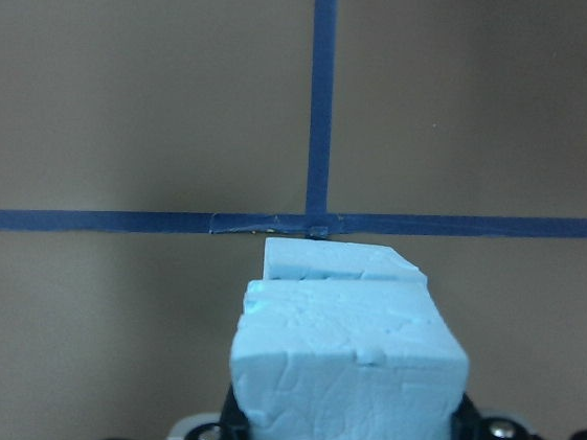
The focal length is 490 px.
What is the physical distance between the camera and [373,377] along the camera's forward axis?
0.395 feet

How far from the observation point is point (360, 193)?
22.1 cm

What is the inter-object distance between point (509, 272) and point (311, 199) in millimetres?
101

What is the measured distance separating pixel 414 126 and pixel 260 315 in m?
0.121

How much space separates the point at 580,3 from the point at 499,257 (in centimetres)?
11.7

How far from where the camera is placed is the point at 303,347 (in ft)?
0.399

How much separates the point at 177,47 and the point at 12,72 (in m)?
0.071

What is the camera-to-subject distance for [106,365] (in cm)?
23.9

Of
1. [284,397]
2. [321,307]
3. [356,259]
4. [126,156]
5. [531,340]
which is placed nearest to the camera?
[284,397]

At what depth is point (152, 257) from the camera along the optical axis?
226 mm

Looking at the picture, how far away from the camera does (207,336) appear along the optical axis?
23.6cm

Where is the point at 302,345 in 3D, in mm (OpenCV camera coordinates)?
(2, 31, 122)

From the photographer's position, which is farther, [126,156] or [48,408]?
[48,408]

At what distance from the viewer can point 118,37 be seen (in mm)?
205

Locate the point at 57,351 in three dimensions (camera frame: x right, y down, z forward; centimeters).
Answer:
(-11.2, 6.3, 23.7)

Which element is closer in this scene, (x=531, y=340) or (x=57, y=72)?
(x=57, y=72)

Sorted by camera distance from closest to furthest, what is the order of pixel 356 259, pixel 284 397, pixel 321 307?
1. pixel 284 397
2. pixel 321 307
3. pixel 356 259

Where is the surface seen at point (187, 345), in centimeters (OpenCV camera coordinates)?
(-5.1, 6.0, 23.8)

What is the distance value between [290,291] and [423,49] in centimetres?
12.5

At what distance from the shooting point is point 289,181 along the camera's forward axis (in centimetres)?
21.9

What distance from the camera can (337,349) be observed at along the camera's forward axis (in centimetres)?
12.1

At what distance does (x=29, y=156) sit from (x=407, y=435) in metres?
0.189

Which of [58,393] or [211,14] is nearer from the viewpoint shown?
[211,14]
